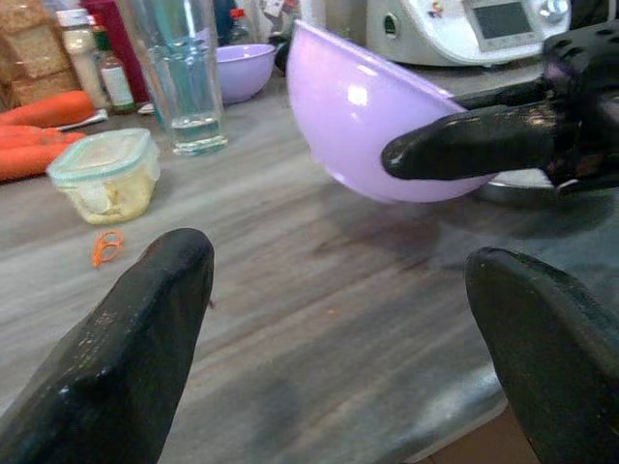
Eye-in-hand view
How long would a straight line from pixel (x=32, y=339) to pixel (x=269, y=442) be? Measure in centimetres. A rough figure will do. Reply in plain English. Between pixel (x=32, y=339) and pixel (x=269, y=442), the distance is 14 centimetres.
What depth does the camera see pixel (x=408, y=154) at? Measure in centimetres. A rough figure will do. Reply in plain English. The camera is separated from pixel (x=408, y=154) by 16 centimetres.
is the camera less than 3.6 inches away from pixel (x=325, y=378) No
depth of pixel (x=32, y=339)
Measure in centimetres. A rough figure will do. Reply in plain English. The estimated depth of pixel (x=32, y=339) from the camera is 19 centimetres.
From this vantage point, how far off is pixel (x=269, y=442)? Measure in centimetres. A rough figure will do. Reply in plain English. The depth of pixel (x=269, y=442) is 14 centimetres.
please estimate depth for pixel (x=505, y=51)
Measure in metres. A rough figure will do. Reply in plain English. The z-distance from the camera to pixel (x=505, y=51) is 0.56 metres.
